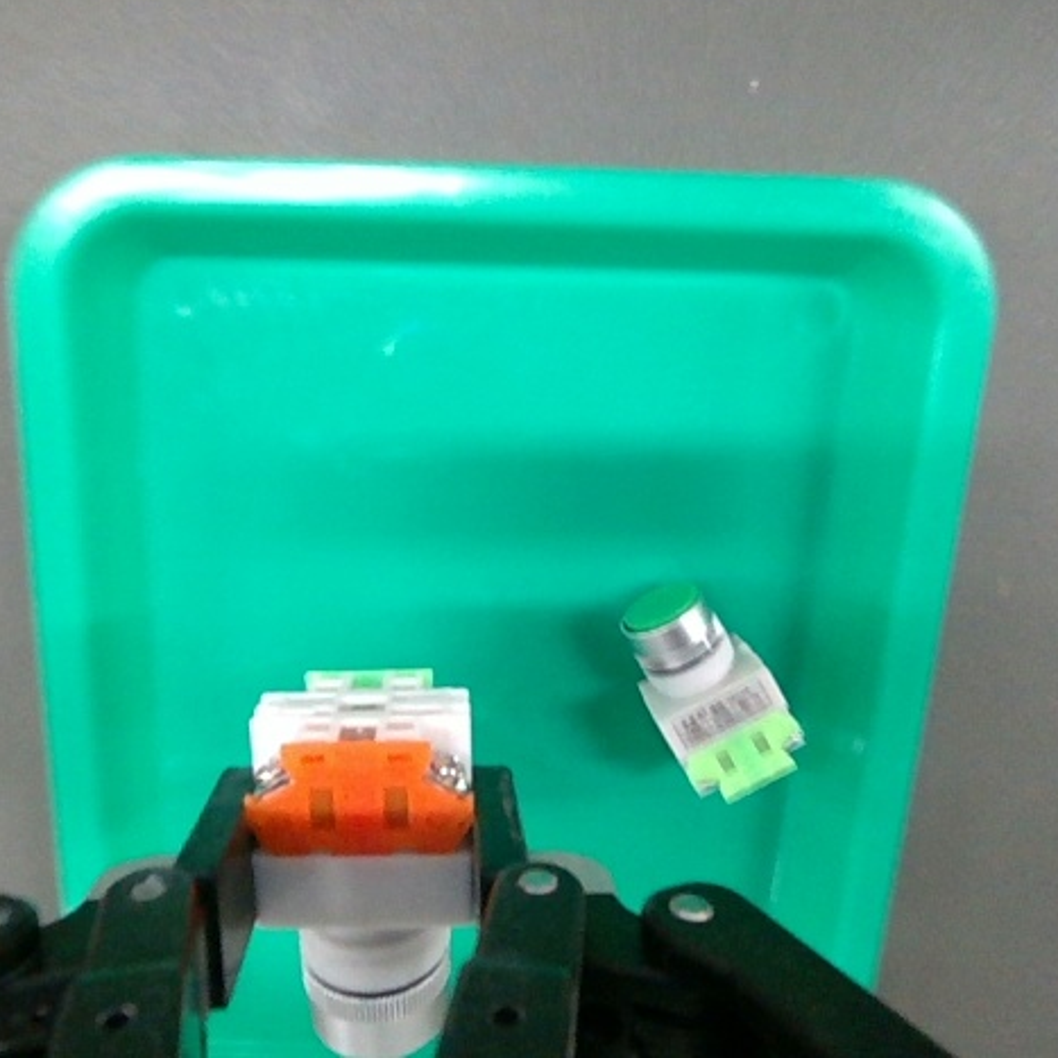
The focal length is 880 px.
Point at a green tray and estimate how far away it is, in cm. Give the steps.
Position in the image: (354, 417)
Opposite edges: (29, 499), (946, 588)
Apparent size = √((946 − 29)² + (588 − 499)²) = 921 px
Actual size ≈ 26.3 cm
Depth = focal length × actual size / apparent size = 880 × 26.3 / 921 = 25.1 cm
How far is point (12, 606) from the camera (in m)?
0.284
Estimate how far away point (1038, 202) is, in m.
0.253
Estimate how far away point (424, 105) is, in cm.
24.7
